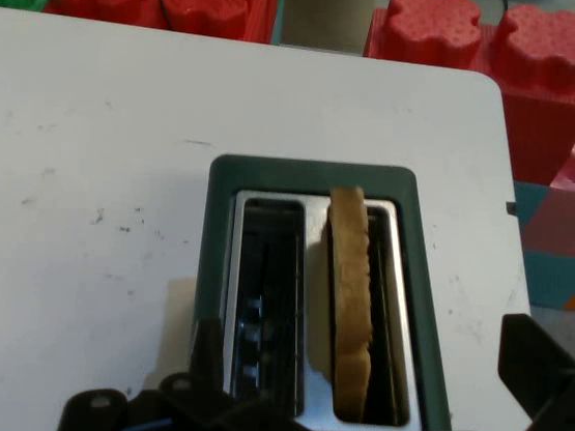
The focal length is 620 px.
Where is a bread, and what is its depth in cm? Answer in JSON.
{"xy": [350, 287], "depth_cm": 27.2}
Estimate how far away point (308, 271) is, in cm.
33.1
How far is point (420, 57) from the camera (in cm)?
84.3
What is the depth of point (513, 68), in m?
0.841
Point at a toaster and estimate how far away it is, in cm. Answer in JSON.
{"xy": [310, 174], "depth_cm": 37.5}
